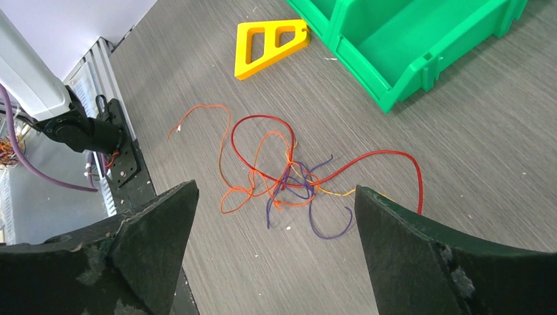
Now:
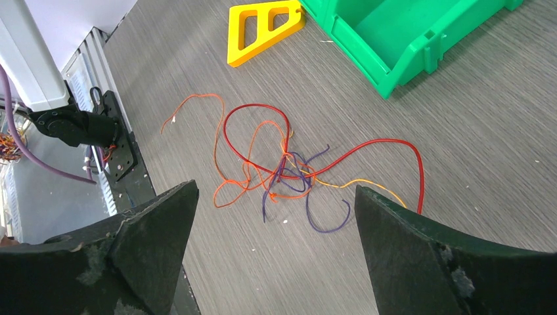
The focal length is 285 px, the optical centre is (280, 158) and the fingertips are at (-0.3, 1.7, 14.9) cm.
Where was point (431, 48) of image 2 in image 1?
[429, 68]
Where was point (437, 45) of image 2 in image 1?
[435, 66]
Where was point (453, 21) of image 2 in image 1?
[449, 45]
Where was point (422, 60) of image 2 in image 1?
[420, 79]
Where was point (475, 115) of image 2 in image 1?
[468, 130]
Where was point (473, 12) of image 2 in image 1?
[466, 38]
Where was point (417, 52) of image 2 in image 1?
[416, 71]
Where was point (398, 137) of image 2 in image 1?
[397, 149]
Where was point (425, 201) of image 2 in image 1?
[423, 208]
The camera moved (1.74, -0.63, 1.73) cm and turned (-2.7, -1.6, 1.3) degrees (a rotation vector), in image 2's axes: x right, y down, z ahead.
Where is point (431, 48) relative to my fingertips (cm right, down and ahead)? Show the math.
Same point in image 1: (429, 68)
Lens distortion: small
Without the rotation = (429, 68) rotated by (2.7, 1.6, -1.3) degrees = (440, 48)
Disparity in x = 440 - 431 = 9 px, too small to triangulate
Depth by eye ≈ 24.8 cm
Right of the camera ≈ 13.3 cm
Down from the camera ≈ -9.7 cm
Offset = (right, down, depth) - fingertips = (13.3, -9.7, 24.8) - (-0.3, 1.7, 14.9) = (13.6, -11.4, 9.9) cm
Would closing now pinch that exact spot? no
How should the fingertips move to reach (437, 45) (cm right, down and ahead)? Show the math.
Same point in image 1: (435, 66)
Lens distortion: small
Without the rotation = (435, 66) rotated by (2.7, 1.6, -1.3) degrees = (446, 46)
Disparity in x = 446 - 437 = 9 px, too small to triangulate
Depth by eye ≈ 24.9 cm
Right of the camera ≈ 13.9 cm
Down from the camera ≈ -10.0 cm
Offset = (right, down, depth) - fingertips = (13.9, -10.0, 24.9) - (-0.3, 1.7, 14.9) = (14.2, -11.7, 10.0) cm
Would closing now pinch that exact spot? no
